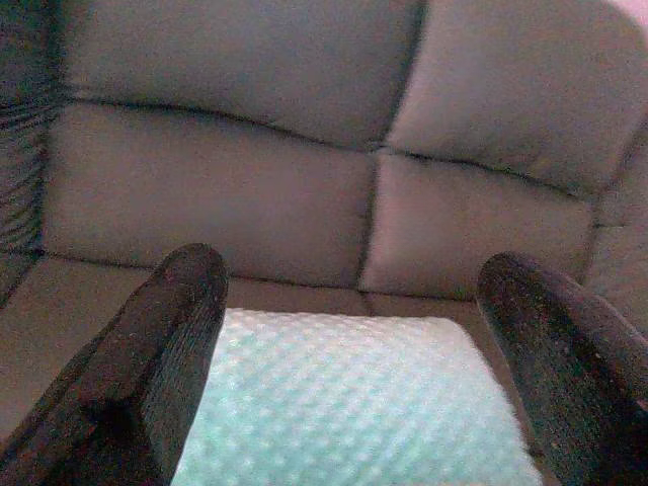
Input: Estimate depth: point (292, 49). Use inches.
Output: Close to 23.8 in.
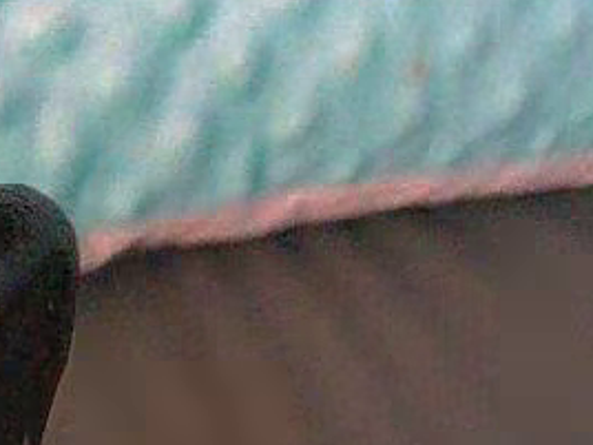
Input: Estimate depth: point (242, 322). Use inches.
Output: Close to 8.3 in.
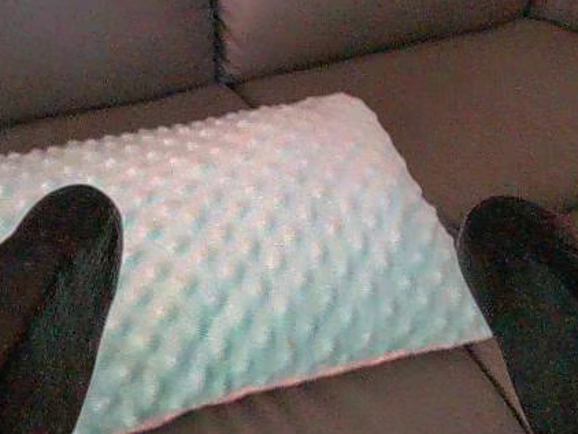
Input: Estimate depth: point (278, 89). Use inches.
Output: Close to 26.0 in.
